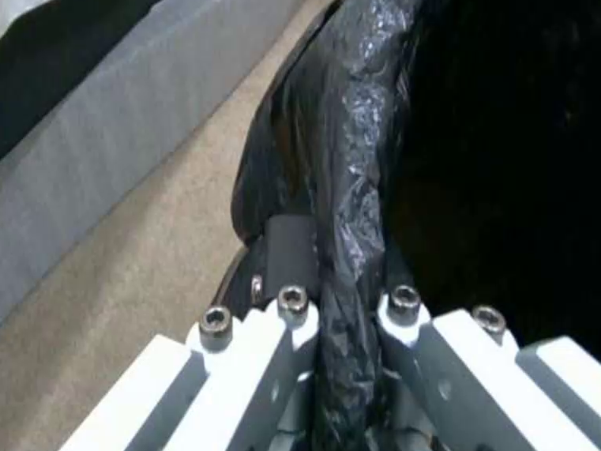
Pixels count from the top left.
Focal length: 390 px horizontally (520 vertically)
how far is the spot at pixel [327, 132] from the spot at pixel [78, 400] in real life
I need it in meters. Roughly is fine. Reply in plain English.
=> Straight-line distance, the spot at pixel [78, 400] to the spot at pixel [327, 132]: 0.47 m.
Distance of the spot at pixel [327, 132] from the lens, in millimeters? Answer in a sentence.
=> The camera sees the spot at pixel [327, 132] at a depth of 106 mm.
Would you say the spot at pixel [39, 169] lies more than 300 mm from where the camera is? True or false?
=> True.
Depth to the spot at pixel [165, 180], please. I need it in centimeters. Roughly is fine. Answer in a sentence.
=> The distance from the camera to the spot at pixel [165, 180] is 62 cm.
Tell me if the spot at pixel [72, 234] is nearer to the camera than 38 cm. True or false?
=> False.
